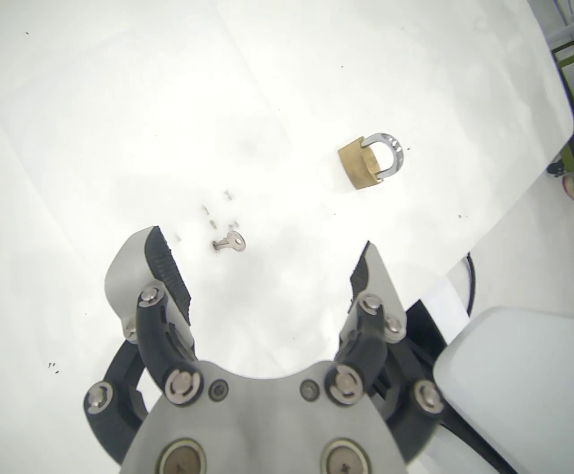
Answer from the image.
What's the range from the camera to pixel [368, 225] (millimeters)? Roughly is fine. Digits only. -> 232
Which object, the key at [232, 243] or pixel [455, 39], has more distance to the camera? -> pixel [455, 39]
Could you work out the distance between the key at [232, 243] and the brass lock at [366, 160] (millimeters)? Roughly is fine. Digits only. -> 141
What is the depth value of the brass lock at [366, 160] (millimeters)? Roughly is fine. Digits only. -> 190
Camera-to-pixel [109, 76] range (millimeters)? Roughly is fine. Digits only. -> 166
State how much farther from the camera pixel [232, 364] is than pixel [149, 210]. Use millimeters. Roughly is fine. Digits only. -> 30
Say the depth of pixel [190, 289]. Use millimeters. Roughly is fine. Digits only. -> 193
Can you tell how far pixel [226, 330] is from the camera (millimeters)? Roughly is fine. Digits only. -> 205
